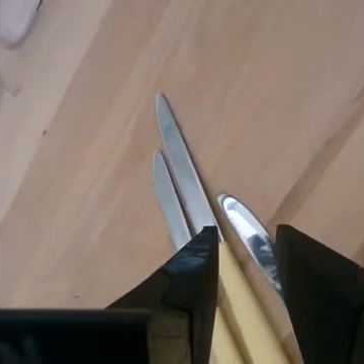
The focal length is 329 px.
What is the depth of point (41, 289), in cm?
26.7
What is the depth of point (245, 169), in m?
0.200
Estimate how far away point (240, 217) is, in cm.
20.0
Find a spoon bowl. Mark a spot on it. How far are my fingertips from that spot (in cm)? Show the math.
Where the fingertips would meet: at (244, 242), depth ≈ 11.0 cm
Spoon bowl: at (247, 234), depth ≈ 19.8 cm
Ahead = object depth − fingertip depth = 19.8 − 11.0 = 8.8 cm
Right of the fingertips ≈ 1.0 cm
Down from the fingertips ≈ 1.1 cm
Distance = √(ahead² + right² + down²) = √(8.8² + 1.0² + 1.1²) = 8.9 cm
